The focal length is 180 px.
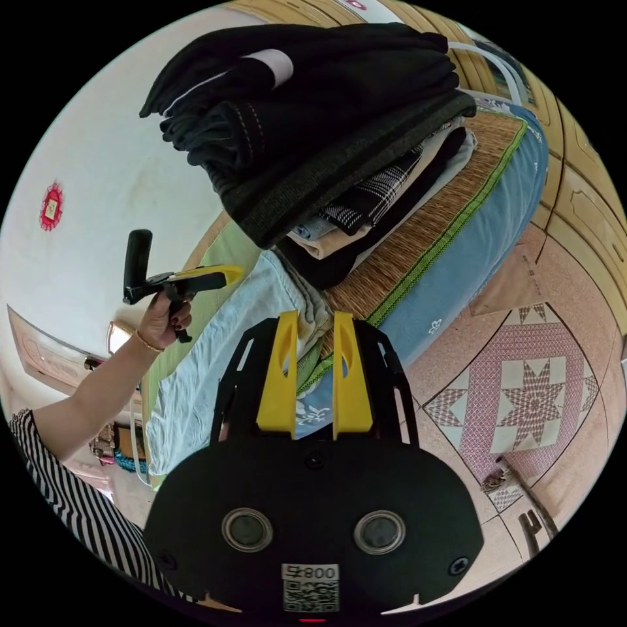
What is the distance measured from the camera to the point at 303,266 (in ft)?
0.749

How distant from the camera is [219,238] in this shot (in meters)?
0.682

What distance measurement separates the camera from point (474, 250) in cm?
18.2

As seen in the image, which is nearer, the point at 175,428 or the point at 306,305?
the point at 306,305

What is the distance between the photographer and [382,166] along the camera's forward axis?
0.430 feet

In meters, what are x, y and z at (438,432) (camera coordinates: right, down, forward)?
(0.491, 0.460, 0.568)

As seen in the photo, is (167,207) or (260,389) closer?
(260,389)

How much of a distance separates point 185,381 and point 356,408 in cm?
56.2

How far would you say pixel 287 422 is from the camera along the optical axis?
0.060 meters

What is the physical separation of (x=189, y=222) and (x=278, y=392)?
3.935 feet

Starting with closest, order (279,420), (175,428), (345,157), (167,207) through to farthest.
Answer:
(279,420)
(345,157)
(175,428)
(167,207)

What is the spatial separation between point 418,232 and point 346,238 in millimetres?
99

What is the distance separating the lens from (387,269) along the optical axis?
0.217 metres

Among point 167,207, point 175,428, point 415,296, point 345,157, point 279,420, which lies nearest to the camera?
point 279,420

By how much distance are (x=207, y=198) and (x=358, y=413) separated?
3.938ft

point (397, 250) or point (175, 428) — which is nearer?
point (397, 250)

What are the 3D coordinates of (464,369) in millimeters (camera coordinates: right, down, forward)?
(596, 207, 593)

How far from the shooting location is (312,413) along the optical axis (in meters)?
0.252

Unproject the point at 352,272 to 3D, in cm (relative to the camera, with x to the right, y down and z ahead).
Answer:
(4.8, -6.5, 24.8)

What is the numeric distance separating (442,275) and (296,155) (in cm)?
20.5

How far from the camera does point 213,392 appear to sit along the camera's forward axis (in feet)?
1.026

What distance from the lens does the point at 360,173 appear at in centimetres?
12.5

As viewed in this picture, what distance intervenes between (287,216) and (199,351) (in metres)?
0.432
